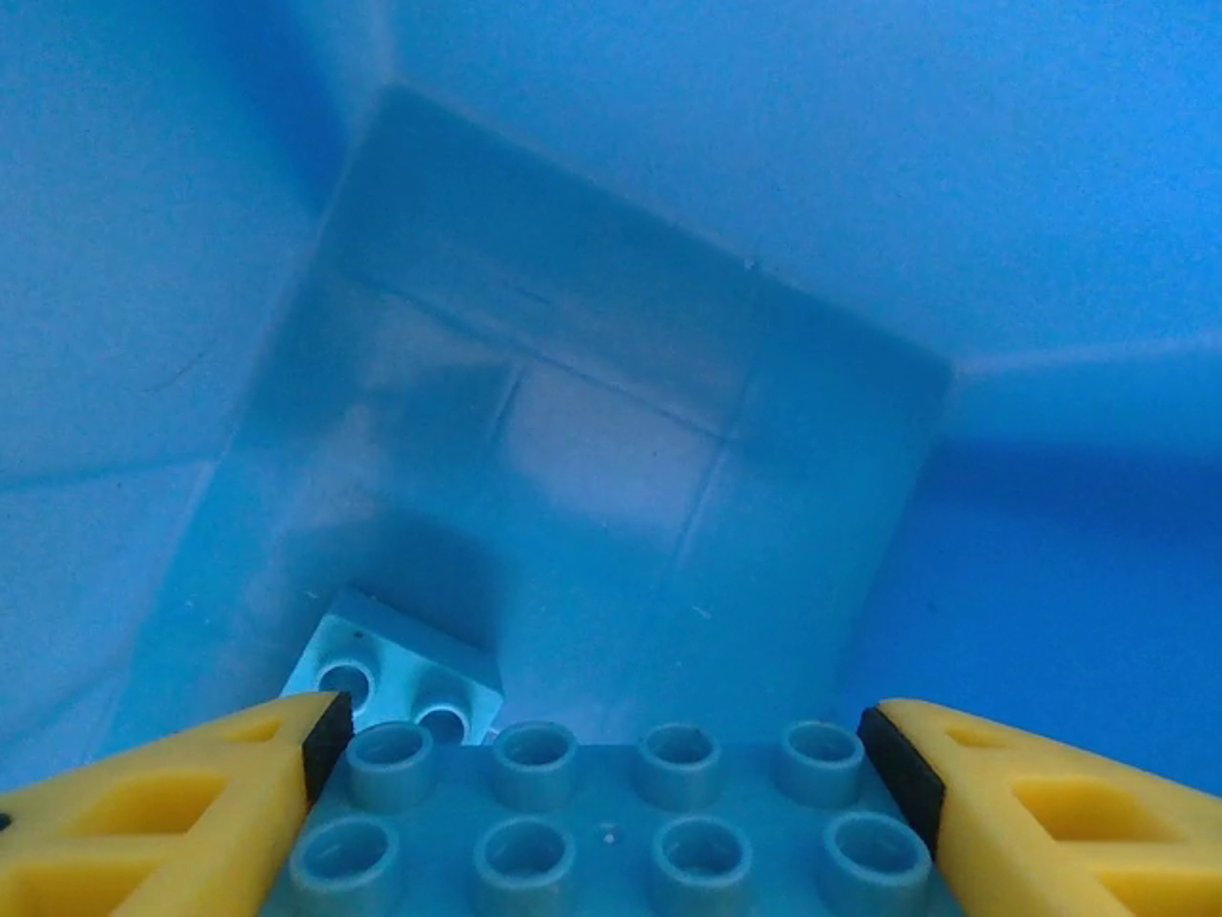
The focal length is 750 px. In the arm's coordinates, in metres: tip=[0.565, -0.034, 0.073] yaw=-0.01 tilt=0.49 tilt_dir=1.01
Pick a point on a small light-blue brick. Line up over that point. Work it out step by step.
Small light-blue brick: at (405, 675)
Spot straight below the gripper: (611, 738)
Error right in the image ~ -0.026 m
Error up in the image ~ -0.001 m
Image right, in the arm's axes = (cos(yaw), sin(yaw)) = (cos(-0.01), sin(-0.01)) = (1.000, -0.010)
Image up, in the arm's axes = (-sin(yaw), cos(yaw)) = (0.010, 1.000)
Move = error right * image right + error up * image up = -0.026 * (1.000, -0.010) + (-0.001) * (0.010, 1.000) = (-0.026, -0.001) m
Target = tip + move = (0.565, -0.034) + (-0.026, -0.001) = (0.539, -0.035) m
Length of the move = sqrt((-0.026)**2 + (-0.001)**2) = 0.026 m
Lined up to begin with (within 0.02 m)? 0.026 >= 0.02, so no
